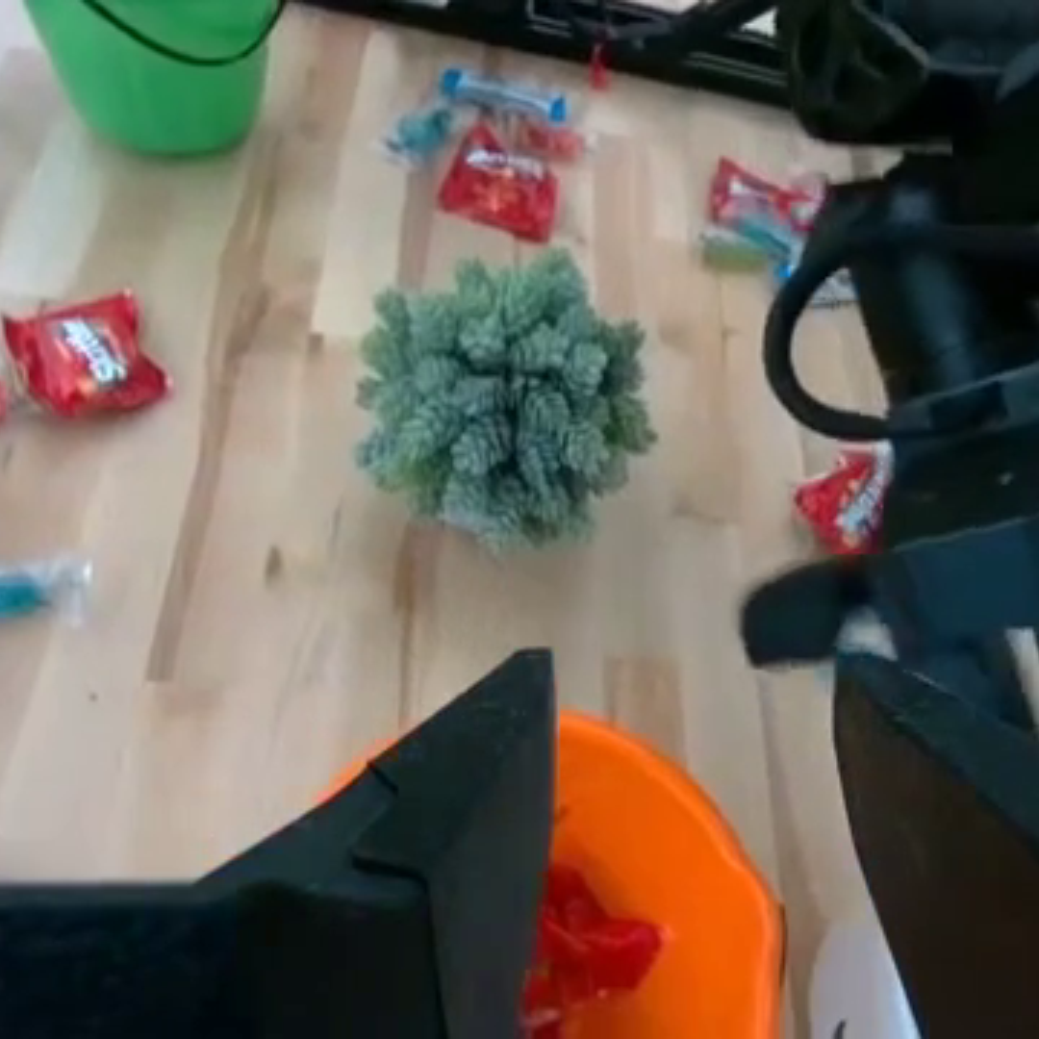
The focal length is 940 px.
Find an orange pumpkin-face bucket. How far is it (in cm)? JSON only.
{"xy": [647, 841], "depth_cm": 35.4}
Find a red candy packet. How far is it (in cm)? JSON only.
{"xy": [82, 365], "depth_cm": 48.4}
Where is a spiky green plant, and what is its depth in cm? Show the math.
Position in the image: (506, 376)
Endpoints: (486, 270), (517, 546)
Apparent span = sqrt((517 - 486)^2 + (546 - 270)^2) = 278 px
Physical span: about 13.2 cm
Depth = focal length * physical span / apparent span = 940 * 13.2 / 278 = 44.6 cm
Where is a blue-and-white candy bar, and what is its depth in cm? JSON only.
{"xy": [468, 88], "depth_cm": 69.1}
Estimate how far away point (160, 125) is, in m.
0.560
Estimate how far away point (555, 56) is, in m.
0.749
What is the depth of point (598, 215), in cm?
66.7
